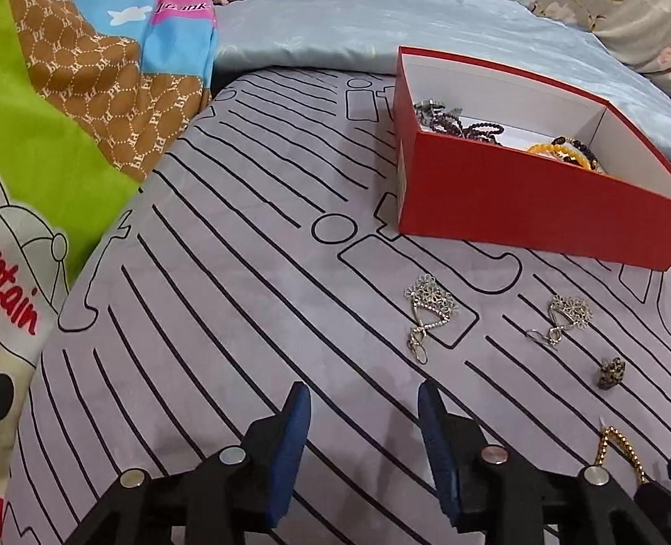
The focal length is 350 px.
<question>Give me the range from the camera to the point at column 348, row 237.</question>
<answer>19 centimetres</answer>
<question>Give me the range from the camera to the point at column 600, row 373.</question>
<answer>14 centimetres</answer>
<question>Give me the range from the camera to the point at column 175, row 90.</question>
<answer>32 centimetres</answer>
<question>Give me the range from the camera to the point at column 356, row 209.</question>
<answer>21 centimetres</answer>
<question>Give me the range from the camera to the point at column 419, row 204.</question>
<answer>18 centimetres</answer>
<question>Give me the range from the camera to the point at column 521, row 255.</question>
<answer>19 centimetres</answer>
